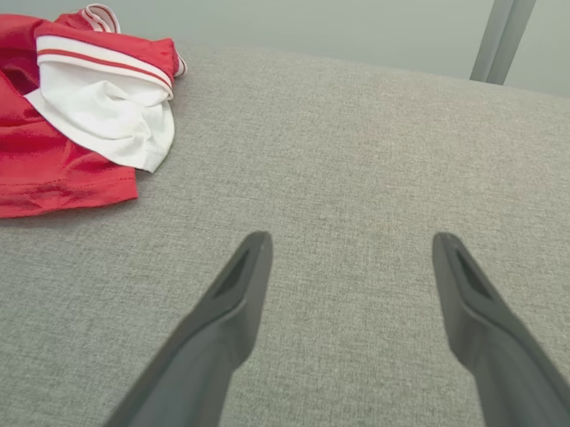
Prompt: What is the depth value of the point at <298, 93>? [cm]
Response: 33.2

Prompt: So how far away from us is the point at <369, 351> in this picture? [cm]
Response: 16.8

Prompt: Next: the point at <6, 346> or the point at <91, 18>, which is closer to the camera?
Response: point at <6, 346>

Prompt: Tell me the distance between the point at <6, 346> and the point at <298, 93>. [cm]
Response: 25.2

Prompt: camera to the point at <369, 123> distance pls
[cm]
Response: 29.8

